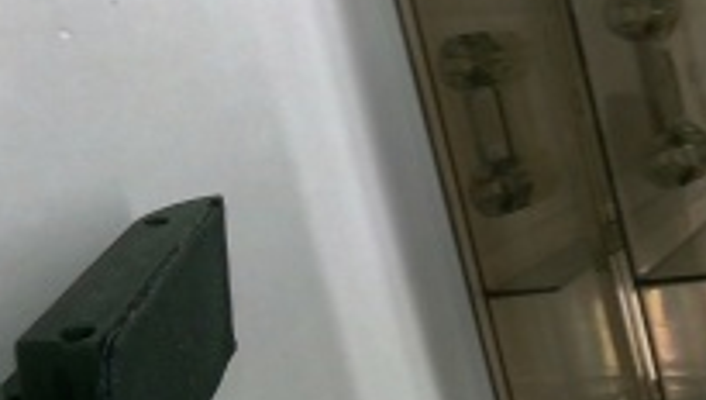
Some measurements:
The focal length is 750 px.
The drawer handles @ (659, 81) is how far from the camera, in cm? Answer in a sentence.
The depth of the drawer handles @ (659, 81) is 12.1 centimetres.
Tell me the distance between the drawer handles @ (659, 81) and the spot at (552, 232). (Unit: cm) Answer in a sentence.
Going straight from the drawer handles @ (659, 81) to the spot at (552, 232) covers 3.8 centimetres.
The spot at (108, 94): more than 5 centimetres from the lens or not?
Yes
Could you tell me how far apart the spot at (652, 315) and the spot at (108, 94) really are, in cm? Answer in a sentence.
Between the spot at (652, 315) and the spot at (108, 94), the distance is 10.1 centimetres.
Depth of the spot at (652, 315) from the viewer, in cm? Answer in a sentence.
The distance from the camera to the spot at (652, 315) is 13.6 centimetres.
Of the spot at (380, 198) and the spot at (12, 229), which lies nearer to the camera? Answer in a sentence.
Between the spot at (12, 229) and the spot at (380, 198), the nearer to the camera turns out to be the spot at (12, 229).
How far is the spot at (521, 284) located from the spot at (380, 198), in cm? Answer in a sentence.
A string stretched from the spot at (521, 284) to the spot at (380, 198) would measure 3.5 centimetres.
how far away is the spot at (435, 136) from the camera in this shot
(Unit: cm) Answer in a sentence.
From the lens, the spot at (435, 136) is about 15.8 centimetres away.
